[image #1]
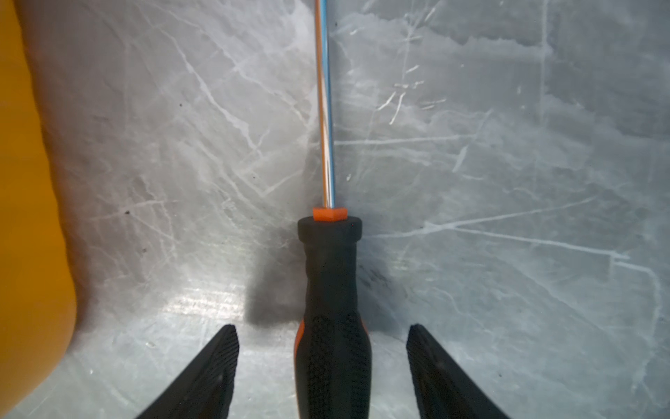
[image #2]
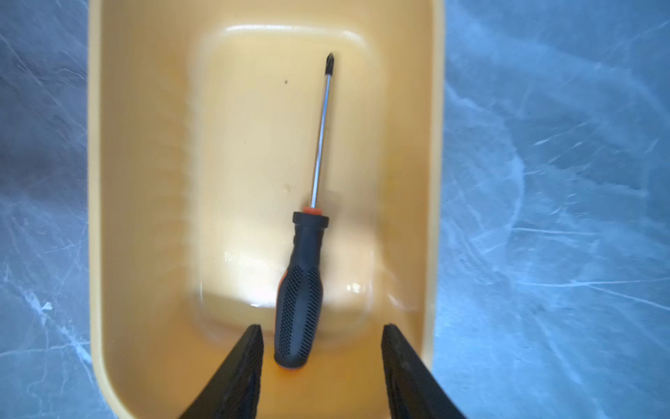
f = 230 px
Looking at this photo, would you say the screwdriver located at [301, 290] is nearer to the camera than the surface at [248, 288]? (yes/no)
yes

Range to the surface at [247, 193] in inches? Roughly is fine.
around 7 in

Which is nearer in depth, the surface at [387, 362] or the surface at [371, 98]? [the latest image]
the surface at [387, 362]

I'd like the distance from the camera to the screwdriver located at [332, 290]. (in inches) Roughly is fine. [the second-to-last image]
around 3 in

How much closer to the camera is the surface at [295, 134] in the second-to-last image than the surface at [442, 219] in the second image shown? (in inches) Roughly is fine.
3 in

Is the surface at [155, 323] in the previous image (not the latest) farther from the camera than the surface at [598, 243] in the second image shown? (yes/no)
no

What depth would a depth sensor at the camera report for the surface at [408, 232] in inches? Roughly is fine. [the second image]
around 5 in

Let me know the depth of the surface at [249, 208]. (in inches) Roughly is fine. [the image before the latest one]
around 4 in

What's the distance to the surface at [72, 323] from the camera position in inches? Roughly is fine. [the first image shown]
around 4 in

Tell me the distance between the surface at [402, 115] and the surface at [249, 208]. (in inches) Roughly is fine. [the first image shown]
around 3 in

